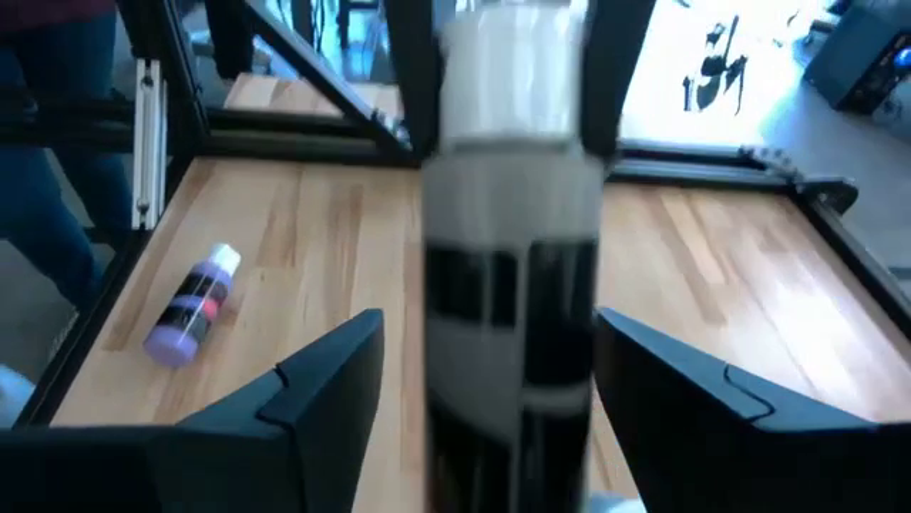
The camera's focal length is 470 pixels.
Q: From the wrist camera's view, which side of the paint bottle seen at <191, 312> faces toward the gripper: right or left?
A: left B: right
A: B
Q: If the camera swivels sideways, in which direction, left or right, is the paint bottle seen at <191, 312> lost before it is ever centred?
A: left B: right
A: B
